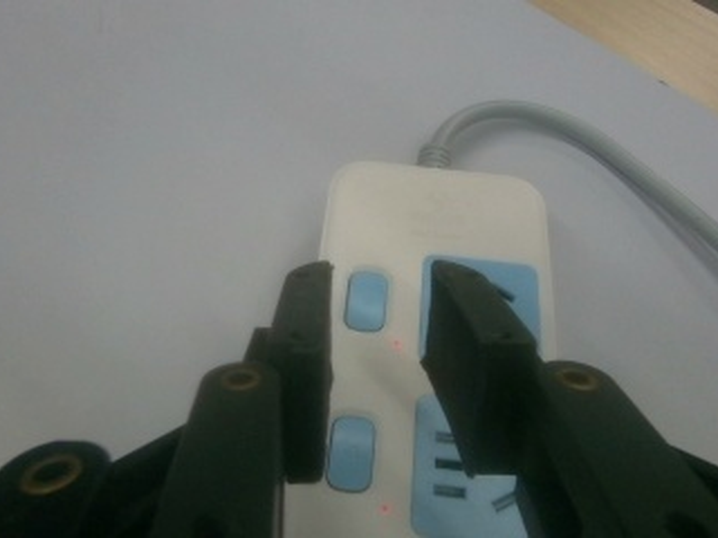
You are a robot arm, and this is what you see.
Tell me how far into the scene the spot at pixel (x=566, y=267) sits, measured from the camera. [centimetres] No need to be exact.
18 cm.
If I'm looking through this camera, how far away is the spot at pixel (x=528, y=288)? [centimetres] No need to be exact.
15 cm.
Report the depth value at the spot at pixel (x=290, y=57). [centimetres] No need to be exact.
22 cm.
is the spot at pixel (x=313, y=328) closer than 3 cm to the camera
No.
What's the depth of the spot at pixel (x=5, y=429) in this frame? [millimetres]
148 mm.
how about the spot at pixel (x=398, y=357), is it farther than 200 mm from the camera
No.
